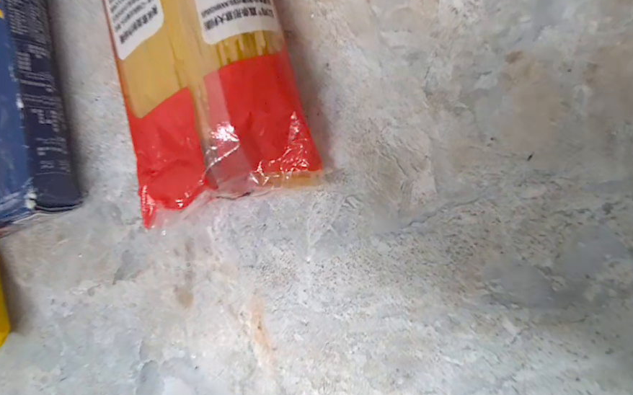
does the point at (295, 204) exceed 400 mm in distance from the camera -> Nope.
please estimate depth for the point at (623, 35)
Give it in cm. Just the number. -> 17.4
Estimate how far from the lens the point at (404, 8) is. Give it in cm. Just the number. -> 20.3
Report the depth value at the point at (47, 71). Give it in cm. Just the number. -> 25.6
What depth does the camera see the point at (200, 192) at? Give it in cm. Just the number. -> 21.5
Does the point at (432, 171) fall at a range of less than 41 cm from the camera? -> Yep.
